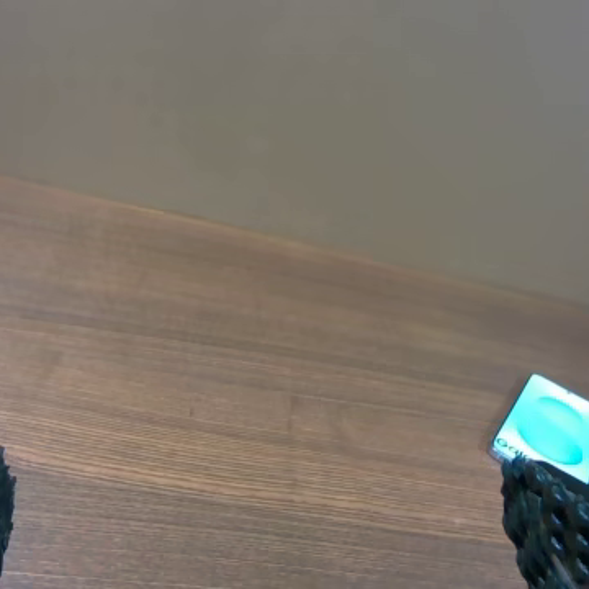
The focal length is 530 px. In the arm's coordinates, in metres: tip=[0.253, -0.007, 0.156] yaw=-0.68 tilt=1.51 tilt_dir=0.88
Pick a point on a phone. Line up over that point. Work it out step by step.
Phone: pixel (553, 426)
Spot straight below the gripper: below the picture
Error right in the picture: about 0.283 m
Error up in the picture: about 0.260 m
Picture right, in the arm's axes = (cos(yaw), sin(yaw)) = (cos(-0.68), sin(-0.68)) = (0.778, -0.629)
Picture up, in the arm's axes = (-sin(yaw), cos(yaw)) = (0.629, 0.778)
Move = error right * picture right + error up * picture up = 0.283 * (0.778, -0.629) + 0.260 * (0.629, 0.778) = (0.384, 0.024) m
New position = tip + move = (0.253, -0.007) + (0.384, 0.024) = (0.637, 0.017) m
Distance to move = sqrt(0.384^2 + 0.024^2) = 0.385 m
Lined up before the move (within 0.02 m)? 0.385 >= 0.02, so no
